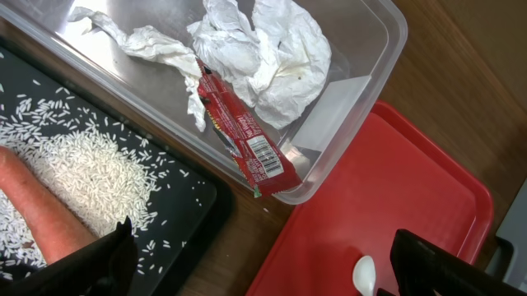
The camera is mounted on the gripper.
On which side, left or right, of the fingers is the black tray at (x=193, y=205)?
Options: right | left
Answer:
left
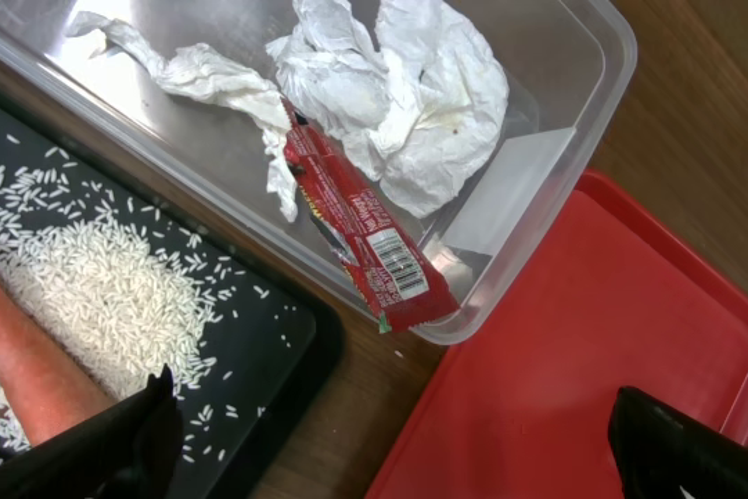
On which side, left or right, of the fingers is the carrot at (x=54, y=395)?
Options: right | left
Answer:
left
